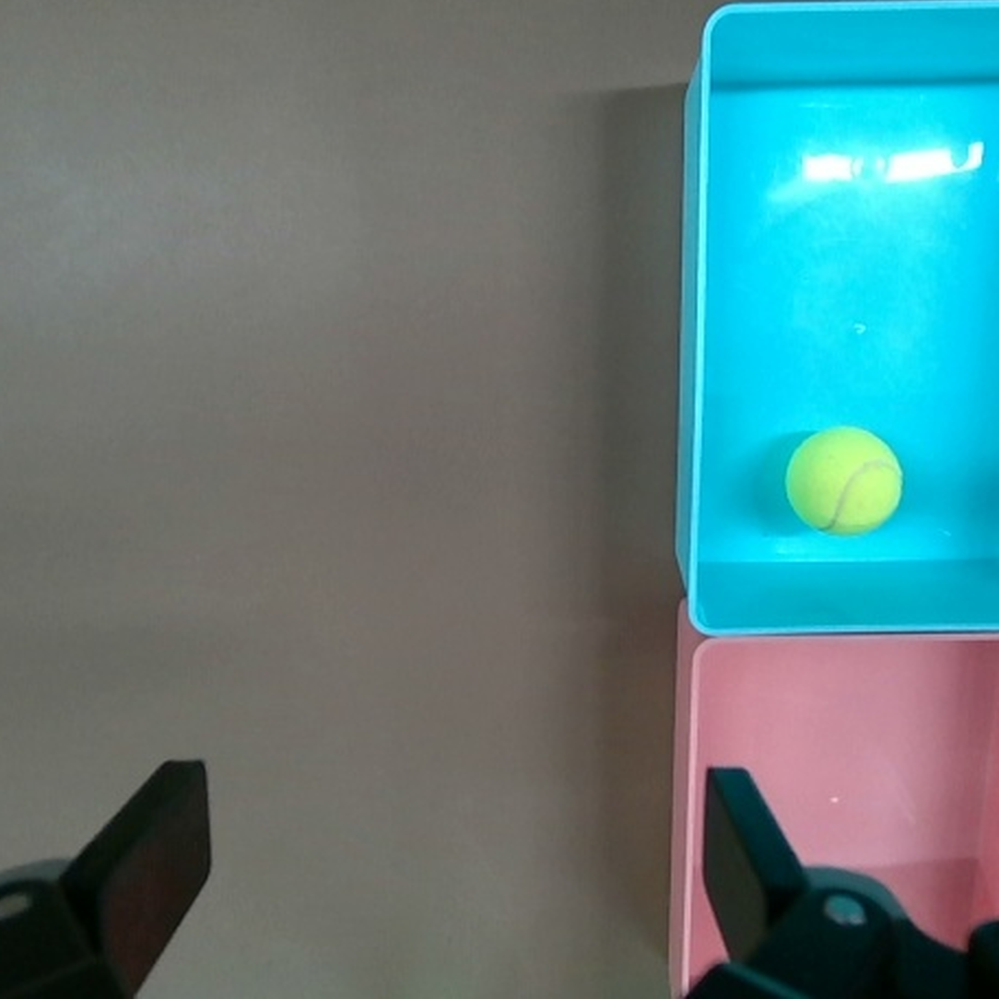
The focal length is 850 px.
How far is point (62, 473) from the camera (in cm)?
55.4
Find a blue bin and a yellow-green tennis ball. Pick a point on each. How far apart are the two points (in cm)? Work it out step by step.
Blue bin: at (934, 189), depth ≈ 51.2 cm
Yellow-green tennis ball: at (847, 473), depth ≈ 49.1 cm
Gap across the image ≈ 18.4 cm
Depth gap = 51.2 − 49.1 = 2.1 cm
Total distance = √(gap across the image² + depth gap²) = √(18.4² + 2.1²) = 18.5 cm
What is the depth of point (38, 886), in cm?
11.1
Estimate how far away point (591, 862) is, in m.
0.607
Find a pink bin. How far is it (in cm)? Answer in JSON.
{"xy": [934, 764], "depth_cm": 58.2}
